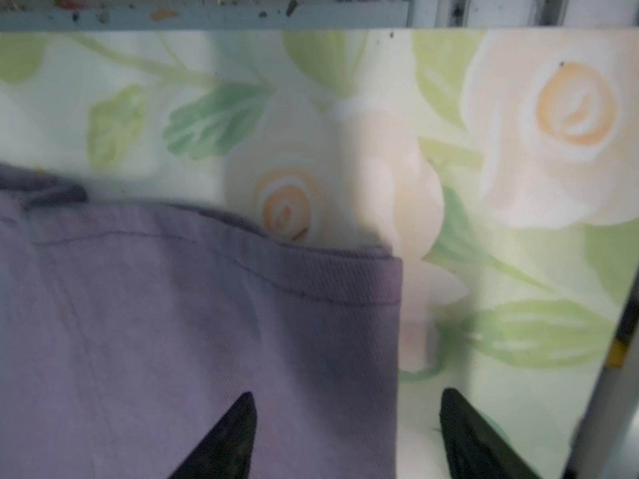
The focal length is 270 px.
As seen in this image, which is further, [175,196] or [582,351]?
[175,196]

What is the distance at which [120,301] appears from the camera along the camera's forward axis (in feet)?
0.44

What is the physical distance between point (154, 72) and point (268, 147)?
2.12 inches

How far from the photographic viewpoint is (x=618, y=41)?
69 mm

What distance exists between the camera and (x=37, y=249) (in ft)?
0.42

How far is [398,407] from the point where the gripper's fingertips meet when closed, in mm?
33

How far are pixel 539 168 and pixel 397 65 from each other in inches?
2.14

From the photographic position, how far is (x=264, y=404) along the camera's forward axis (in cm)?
12.4

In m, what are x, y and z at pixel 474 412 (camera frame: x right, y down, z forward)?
(0.046, 0.048, 0.075)

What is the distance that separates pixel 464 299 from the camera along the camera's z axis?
94mm

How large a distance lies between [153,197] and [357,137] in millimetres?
92

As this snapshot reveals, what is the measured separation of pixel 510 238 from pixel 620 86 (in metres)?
0.05

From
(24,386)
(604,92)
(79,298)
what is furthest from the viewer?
(24,386)

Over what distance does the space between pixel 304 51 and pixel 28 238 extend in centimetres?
13.8

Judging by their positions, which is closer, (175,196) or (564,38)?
(564,38)

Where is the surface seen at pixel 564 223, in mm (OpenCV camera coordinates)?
(79, -5, 80)

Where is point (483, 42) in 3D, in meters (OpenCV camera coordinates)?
(0.049, -0.055, 0.078)

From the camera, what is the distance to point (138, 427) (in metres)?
0.16

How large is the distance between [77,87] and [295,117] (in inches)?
3.88

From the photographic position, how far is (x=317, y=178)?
0.10 metres

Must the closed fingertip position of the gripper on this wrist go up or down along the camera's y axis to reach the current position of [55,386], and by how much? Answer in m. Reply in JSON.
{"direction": "down", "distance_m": 0.025}

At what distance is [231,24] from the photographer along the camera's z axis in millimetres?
117

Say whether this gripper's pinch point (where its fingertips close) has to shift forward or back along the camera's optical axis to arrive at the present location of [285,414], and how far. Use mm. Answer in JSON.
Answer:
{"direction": "forward", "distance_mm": 25}

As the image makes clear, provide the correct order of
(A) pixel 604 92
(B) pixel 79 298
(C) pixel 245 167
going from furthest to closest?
(B) pixel 79 298 > (C) pixel 245 167 > (A) pixel 604 92

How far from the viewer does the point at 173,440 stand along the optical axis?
0.503 ft

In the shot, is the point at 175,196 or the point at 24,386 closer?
the point at 175,196

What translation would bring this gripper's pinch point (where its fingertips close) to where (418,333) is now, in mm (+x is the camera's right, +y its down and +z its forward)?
(30, -19, 8)
